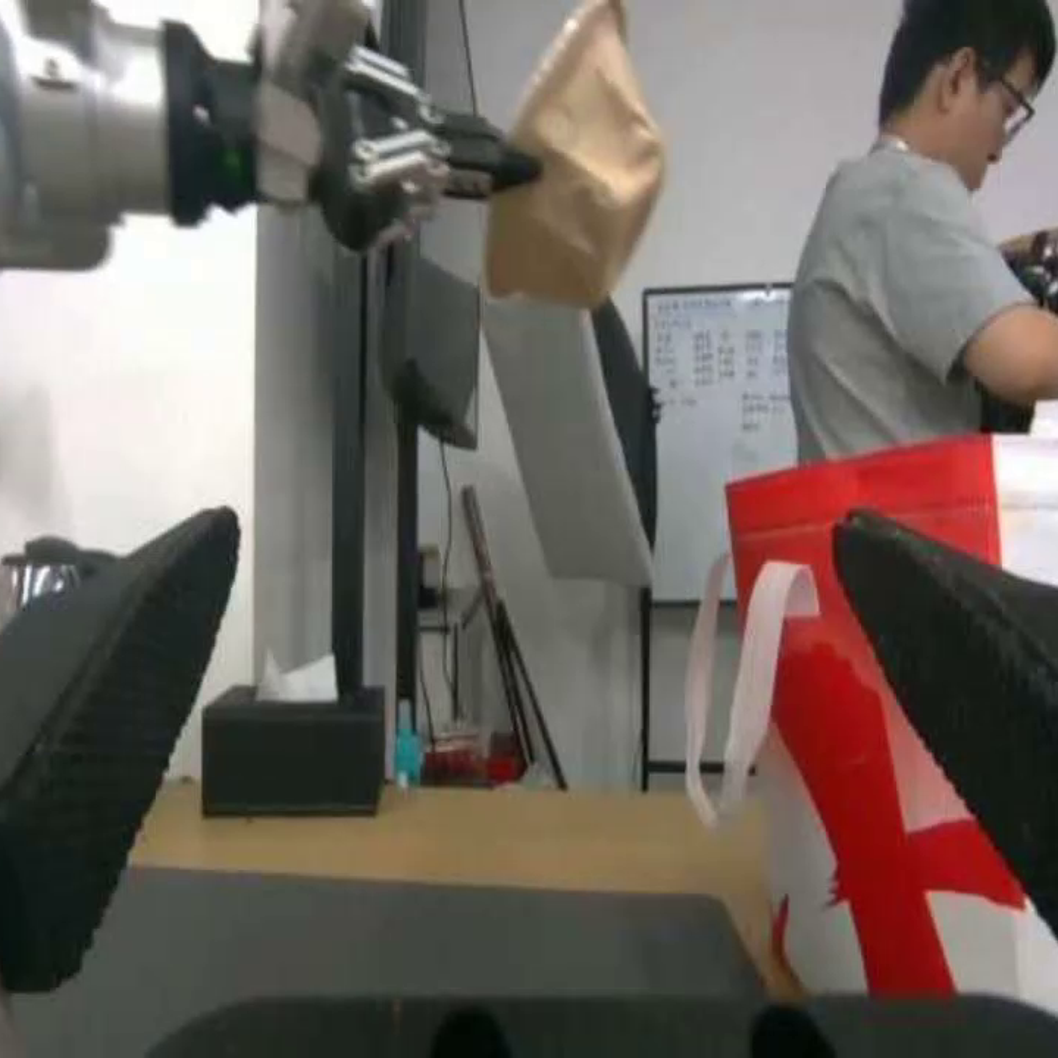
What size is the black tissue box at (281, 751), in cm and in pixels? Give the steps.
Actual size ≈ 20.8 cm
Endpoints: (202, 751), (385, 751)
Apparent size = 385 − 202 = 183 px
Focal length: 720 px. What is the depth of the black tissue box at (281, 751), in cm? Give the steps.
Depth = focal length × actual size / apparent size = 720 × 20.8 / 183 = 81.8 cm
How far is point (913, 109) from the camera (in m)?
1.18
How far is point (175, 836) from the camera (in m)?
0.75
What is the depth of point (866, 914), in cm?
36.3
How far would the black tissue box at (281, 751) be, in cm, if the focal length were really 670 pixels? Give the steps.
Depth = focal length × actual size / apparent size = 670 × 20.8 / 183 = 76.2 cm
